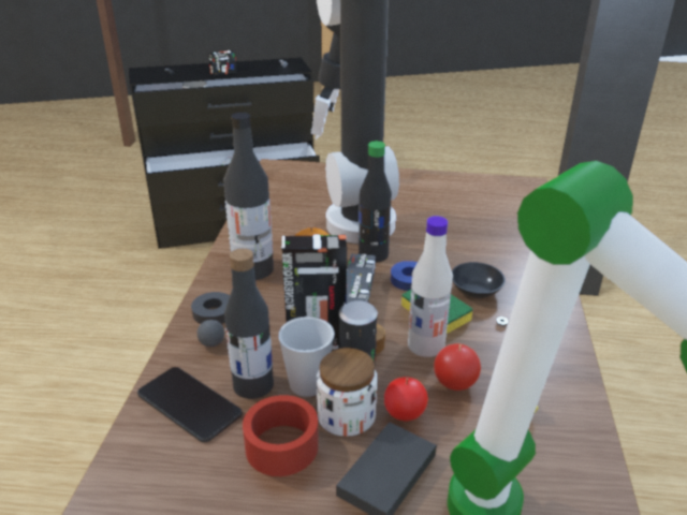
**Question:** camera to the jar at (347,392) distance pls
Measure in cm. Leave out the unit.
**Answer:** 87.8

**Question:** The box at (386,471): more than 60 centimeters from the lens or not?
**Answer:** Yep.

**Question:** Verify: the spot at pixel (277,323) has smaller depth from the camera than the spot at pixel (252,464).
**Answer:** Nope.

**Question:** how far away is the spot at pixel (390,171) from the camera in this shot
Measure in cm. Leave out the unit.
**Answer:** 129.9

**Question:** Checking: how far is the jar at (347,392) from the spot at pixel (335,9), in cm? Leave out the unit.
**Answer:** 78.4

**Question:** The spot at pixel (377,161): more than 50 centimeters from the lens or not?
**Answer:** Yep.

